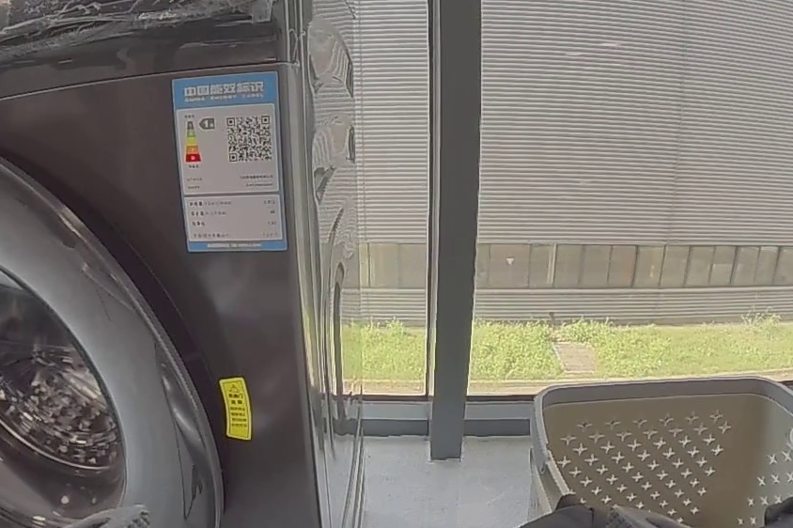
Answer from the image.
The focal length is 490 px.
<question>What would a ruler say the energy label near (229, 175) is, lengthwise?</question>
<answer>109 millimeters</answer>
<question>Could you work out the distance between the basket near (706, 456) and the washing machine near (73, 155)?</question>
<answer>834 millimeters</answer>
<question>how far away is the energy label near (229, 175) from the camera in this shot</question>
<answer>294 millimeters</answer>
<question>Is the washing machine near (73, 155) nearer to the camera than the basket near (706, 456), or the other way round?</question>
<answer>the washing machine</answer>
